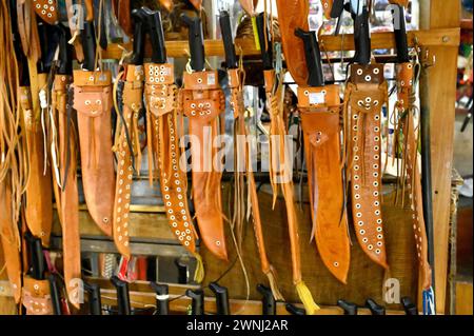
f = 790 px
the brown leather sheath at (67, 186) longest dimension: 0.58 m
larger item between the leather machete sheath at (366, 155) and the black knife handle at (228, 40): the leather machete sheath
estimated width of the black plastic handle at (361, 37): 0.03 m
